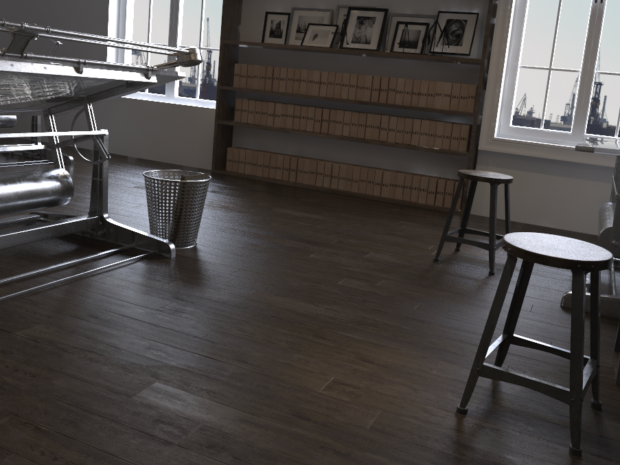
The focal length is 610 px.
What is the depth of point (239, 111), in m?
5.819
